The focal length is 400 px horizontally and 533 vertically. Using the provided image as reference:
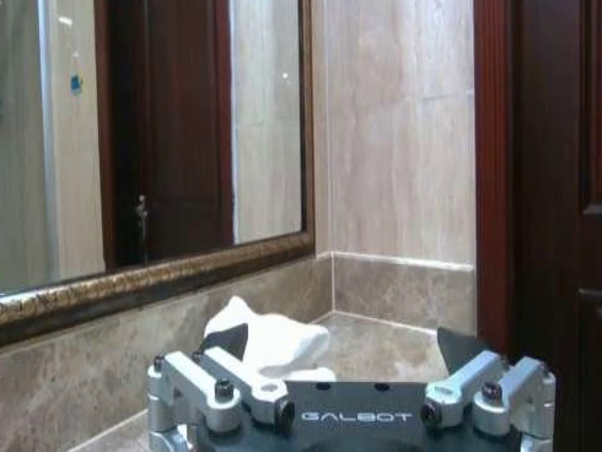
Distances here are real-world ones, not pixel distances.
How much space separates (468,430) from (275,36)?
1168 mm

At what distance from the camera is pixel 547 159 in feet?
2.848

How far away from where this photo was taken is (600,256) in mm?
823

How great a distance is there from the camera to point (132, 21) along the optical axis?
1.651 meters

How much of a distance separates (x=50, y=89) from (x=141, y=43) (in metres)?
0.550

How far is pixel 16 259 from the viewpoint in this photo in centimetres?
206.0

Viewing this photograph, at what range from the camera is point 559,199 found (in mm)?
859

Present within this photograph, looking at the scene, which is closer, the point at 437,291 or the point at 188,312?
the point at 188,312

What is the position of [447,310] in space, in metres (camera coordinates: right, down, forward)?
(0.336, 0.143, 0.906)

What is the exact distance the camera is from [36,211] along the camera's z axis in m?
1.956

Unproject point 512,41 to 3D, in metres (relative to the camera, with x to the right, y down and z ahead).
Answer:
(0.454, -0.297, 0.824)

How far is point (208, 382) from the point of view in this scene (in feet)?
0.483

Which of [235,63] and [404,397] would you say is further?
[235,63]

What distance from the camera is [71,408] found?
58.3 cm

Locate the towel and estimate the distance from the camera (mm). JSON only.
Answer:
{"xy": [270, 343], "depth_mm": 663}

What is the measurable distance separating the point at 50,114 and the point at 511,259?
6.403 ft

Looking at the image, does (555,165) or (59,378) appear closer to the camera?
(59,378)

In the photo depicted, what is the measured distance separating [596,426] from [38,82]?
2276 millimetres
